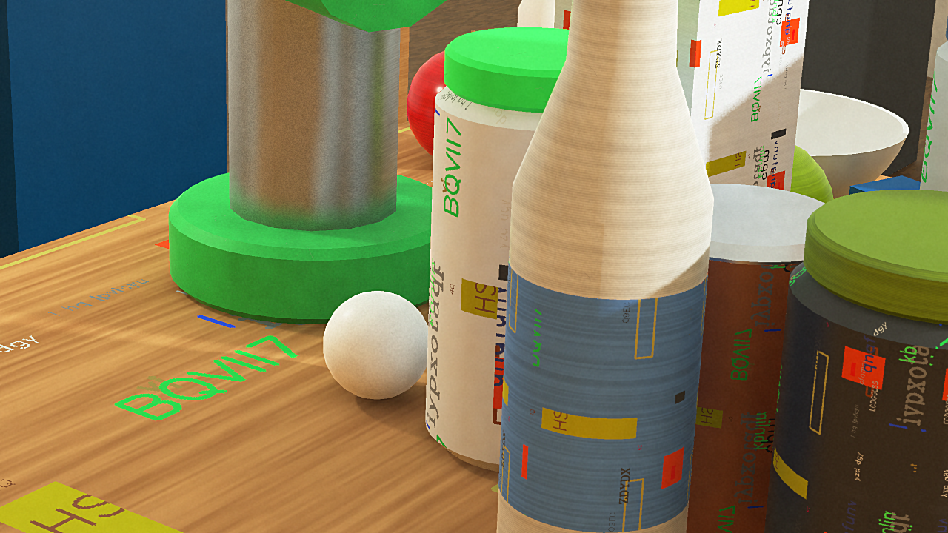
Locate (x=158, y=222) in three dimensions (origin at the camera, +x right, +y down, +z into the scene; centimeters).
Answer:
(-15.8, -2.2, 94.5)

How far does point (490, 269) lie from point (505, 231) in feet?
0.052

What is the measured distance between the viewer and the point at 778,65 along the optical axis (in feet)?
2.446

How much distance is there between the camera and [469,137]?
25.71 inches

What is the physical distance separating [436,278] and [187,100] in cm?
192.5

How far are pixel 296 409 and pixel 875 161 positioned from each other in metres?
0.369

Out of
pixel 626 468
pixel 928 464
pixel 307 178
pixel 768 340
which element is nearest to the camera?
pixel 928 464

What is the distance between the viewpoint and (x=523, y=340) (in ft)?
1.841

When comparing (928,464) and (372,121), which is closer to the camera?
(928,464)

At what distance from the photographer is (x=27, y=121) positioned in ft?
7.641

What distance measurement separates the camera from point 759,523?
63.5 cm

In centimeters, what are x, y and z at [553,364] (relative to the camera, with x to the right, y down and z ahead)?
(2.3, 2.9, 55.4)

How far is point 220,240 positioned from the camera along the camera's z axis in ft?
2.696

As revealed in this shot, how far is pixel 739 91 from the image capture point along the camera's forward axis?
731mm

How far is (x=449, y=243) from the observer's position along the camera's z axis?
67.3cm

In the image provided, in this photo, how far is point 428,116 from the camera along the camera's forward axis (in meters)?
1.024

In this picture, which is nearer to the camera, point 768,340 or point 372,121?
point 768,340

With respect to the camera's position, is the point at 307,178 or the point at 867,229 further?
the point at 307,178

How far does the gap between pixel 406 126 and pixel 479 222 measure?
47.2 centimetres

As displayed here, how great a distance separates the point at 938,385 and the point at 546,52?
21.0 centimetres

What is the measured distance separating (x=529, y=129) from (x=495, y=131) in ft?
0.040

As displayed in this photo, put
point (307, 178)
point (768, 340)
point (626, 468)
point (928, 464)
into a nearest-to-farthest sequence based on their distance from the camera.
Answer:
point (928, 464), point (626, 468), point (768, 340), point (307, 178)

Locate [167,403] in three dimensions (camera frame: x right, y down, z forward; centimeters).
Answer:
(-12.0, 5.4, 74.1)
